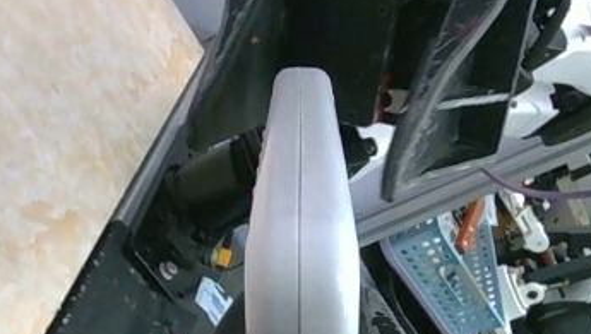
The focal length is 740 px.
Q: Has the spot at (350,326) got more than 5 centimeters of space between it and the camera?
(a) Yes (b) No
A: a
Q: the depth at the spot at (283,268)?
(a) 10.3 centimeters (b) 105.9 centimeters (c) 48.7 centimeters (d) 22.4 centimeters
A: a
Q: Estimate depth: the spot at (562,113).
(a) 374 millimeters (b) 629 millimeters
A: b
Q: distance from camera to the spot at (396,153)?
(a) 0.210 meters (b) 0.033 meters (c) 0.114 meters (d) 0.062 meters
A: a
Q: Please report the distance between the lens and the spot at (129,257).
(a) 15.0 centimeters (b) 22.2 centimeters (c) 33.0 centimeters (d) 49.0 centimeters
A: d
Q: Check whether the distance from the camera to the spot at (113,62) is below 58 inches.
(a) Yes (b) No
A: a
